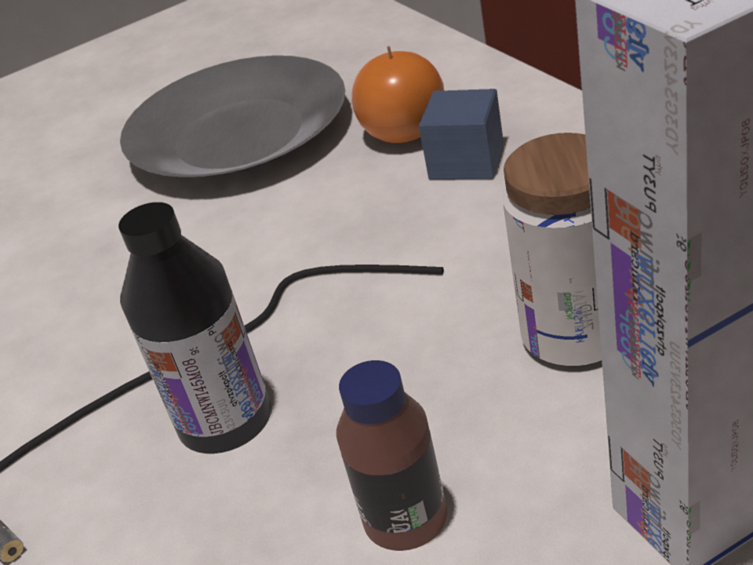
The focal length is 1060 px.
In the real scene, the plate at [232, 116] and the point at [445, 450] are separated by 45.1 cm, point to point.
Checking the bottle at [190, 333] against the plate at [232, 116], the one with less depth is the bottle.
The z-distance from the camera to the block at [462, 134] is 77.4 cm.
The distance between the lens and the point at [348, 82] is 95.5 cm.
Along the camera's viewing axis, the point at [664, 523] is 49.7 cm out.
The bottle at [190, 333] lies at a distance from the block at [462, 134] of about 29.4 cm.
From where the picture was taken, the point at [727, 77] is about 34.6 cm away.
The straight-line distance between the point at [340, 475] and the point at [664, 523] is 18.3 cm.
